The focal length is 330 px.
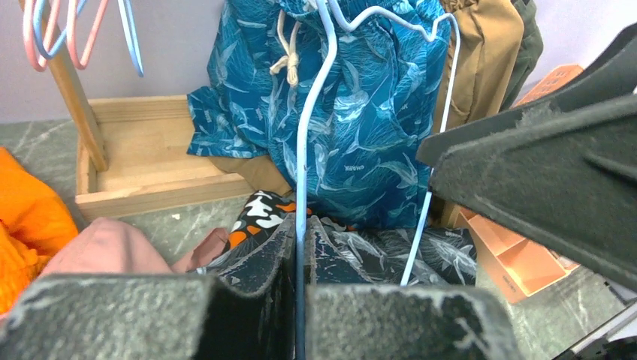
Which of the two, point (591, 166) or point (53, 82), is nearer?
point (591, 166)

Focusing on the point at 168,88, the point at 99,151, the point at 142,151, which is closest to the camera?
the point at 99,151

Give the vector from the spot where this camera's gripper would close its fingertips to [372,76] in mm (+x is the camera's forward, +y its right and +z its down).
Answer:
(236, 71, -144)

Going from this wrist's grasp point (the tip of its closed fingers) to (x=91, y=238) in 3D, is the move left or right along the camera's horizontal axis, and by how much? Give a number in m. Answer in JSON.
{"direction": "left", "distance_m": 0.269}

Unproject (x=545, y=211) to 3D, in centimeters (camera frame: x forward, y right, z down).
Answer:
(8.1, 5.7, 0.7)

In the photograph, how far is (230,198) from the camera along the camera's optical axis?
58.7 centimetres

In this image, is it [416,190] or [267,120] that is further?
[267,120]

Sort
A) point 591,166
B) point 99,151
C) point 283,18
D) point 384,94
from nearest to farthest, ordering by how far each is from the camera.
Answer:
point 591,166 → point 384,94 → point 283,18 → point 99,151

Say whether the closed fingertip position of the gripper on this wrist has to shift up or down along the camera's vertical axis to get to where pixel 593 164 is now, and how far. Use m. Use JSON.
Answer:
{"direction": "up", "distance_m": 0.022}

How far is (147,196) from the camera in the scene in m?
0.51

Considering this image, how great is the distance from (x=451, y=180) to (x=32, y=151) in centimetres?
71.1

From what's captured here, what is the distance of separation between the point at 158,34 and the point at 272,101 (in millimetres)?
247

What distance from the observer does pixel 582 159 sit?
0.08 m

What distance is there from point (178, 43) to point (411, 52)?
1.550 feet

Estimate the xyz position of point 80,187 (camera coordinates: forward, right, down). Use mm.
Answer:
(479, -354, 8)

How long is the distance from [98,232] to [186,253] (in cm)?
13.5

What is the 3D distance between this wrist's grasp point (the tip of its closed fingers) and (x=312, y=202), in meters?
0.39

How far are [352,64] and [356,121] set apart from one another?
0.07 m

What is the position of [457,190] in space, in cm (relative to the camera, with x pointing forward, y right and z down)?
(8.6, 3.7, 0.2)

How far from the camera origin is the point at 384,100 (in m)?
0.36

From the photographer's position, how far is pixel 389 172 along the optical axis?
44.3 centimetres

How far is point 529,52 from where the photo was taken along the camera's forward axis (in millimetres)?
395

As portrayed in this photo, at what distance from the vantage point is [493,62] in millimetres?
352

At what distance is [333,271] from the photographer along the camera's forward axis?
8.1 centimetres

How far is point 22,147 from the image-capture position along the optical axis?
0.56 m

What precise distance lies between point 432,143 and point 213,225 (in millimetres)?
457
